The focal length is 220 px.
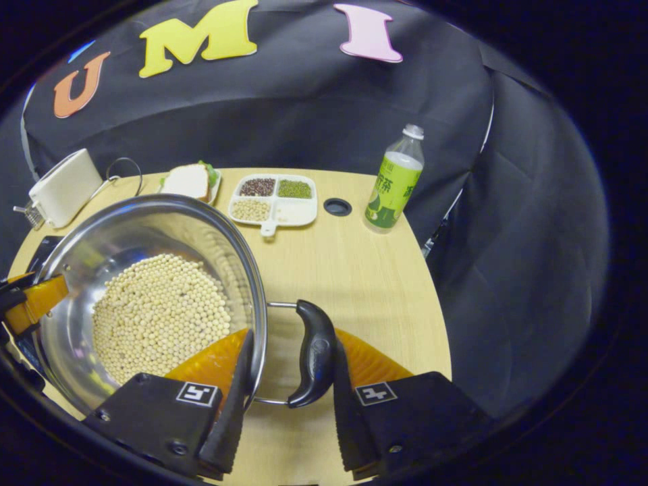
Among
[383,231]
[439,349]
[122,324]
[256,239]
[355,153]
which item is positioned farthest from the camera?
[355,153]

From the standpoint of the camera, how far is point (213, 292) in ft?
0.613

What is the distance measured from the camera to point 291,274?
302 millimetres

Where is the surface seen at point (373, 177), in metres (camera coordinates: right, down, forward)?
(0.133, -0.189, 0.531)

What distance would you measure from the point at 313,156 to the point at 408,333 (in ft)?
1.860

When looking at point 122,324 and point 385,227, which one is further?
point 385,227

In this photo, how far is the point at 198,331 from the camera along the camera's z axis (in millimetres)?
161

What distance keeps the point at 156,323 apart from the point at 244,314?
0.346 feet

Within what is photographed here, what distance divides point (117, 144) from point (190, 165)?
373mm

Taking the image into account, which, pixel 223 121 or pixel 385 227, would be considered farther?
pixel 223 121

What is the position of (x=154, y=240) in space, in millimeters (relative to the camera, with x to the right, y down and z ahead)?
(-186, -4, 188)

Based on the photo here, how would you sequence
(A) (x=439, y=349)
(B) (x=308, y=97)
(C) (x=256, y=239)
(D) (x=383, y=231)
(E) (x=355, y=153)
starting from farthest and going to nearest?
(E) (x=355, y=153) > (B) (x=308, y=97) > (D) (x=383, y=231) > (C) (x=256, y=239) > (A) (x=439, y=349)

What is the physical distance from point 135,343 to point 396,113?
2.514 ft

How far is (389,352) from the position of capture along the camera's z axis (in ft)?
0.786

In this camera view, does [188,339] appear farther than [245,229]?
No

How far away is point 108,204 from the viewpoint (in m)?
0.331

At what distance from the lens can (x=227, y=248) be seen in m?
0.158

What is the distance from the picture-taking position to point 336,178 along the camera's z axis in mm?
499

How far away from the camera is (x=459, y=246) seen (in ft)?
2.276

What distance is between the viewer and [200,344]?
0.500 feet

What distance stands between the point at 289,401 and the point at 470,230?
776mm

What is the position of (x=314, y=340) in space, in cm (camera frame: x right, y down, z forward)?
(-0.4, 6.3, 11.4)

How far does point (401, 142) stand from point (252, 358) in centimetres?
33.3
